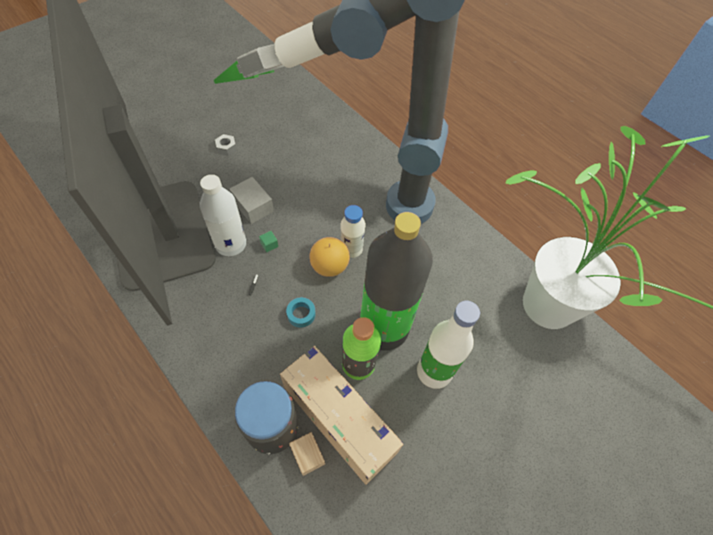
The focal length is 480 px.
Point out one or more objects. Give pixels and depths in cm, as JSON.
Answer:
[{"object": "bottle", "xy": [360, 349], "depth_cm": 69.5}, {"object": "box", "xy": [340, 414], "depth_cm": 69.5}]

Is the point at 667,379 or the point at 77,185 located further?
the point at 667,379

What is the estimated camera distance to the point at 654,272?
1.825m

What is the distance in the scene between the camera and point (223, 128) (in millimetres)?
1072

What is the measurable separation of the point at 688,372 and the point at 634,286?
1.112 feet

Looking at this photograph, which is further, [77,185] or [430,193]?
[430,193]

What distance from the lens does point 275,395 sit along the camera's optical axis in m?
0.660

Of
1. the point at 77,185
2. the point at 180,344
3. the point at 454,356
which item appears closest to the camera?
the point at 77,185

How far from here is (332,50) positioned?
691 millimetres

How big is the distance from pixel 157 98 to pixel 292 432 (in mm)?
840

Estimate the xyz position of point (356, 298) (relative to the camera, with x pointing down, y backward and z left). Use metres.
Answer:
(0.056, -0.870, -0.001)

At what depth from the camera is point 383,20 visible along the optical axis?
2.072ft

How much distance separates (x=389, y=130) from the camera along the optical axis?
2153 mm

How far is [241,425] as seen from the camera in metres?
0.638

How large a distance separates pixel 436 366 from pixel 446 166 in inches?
58.54

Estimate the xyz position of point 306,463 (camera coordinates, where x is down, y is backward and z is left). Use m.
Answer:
(0.285, -0.701, 0.073)

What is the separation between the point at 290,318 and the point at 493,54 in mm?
2174

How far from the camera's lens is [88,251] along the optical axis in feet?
2.943
